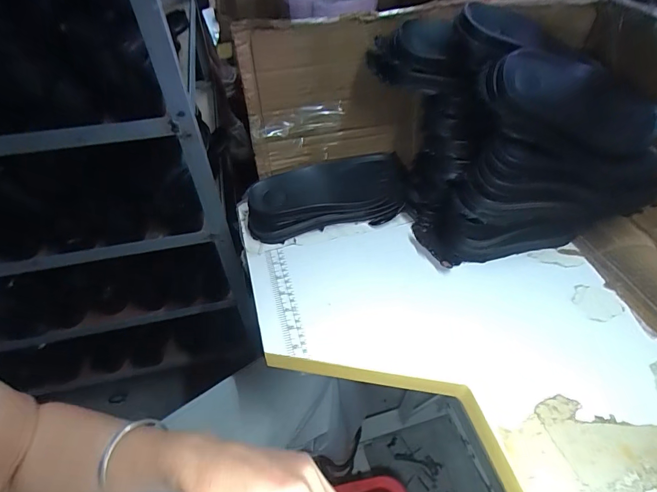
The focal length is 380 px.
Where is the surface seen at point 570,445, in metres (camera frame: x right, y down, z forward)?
(0.237, 0.195, 0.374)

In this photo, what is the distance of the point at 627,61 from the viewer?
54.1 cm

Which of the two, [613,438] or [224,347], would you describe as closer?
[613,438]

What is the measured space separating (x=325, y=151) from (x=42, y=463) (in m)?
0.504

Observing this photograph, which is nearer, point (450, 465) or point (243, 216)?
point (243, 216)

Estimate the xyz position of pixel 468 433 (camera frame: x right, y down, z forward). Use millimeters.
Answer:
(349, 468, 954)

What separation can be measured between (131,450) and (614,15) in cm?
72.3

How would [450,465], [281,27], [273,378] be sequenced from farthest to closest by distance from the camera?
[450,465]
[273,378]
[281,27]

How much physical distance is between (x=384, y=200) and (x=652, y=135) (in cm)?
34.6

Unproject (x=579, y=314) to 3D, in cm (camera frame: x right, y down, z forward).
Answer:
(31.1, 8.5, 47.4)

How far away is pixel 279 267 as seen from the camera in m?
0.518

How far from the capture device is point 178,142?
597 mm

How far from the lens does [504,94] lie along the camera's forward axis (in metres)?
0.440

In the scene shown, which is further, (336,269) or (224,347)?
(224,347)

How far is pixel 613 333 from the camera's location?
1.491 ft

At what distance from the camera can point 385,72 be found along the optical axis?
49.4 centimetres

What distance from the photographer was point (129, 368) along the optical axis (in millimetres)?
1039

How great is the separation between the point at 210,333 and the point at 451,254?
2.458 feet

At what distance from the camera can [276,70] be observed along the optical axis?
1.758 ft

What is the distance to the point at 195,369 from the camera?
1.078m

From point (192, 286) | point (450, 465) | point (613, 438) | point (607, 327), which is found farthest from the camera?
point (450, 465)

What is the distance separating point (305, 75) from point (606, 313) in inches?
19.81

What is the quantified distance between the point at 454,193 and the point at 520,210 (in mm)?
82
